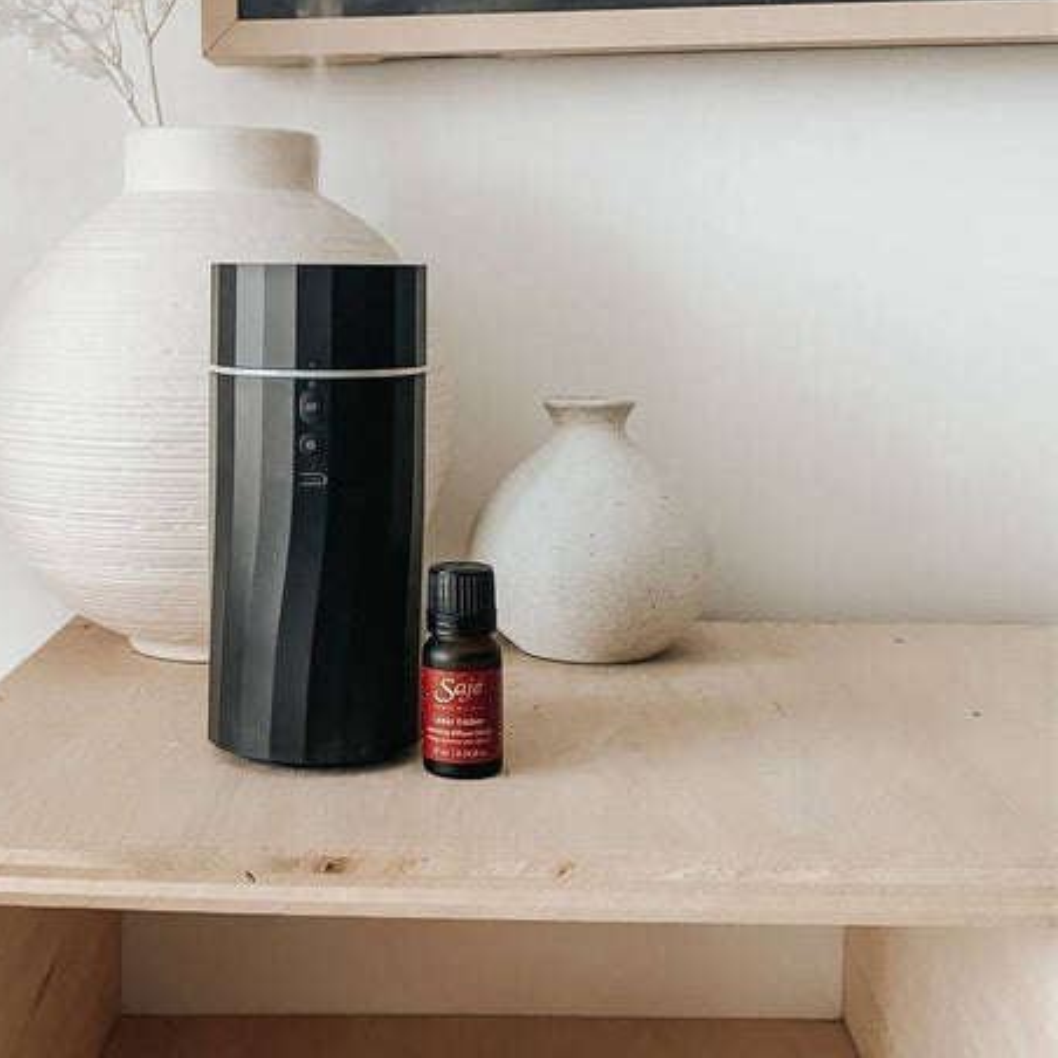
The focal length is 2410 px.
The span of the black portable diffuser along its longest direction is 15.8 cm.
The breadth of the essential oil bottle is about 2.4 cm.
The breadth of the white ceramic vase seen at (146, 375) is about 18.1 cm.
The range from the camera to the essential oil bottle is 75.4 cm.
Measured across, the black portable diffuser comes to 6.7 cm.
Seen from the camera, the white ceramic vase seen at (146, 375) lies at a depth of 85.8 cm.
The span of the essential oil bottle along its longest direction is 6.7 cm.
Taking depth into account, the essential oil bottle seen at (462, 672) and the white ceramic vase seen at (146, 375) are 17.3 cm apart.
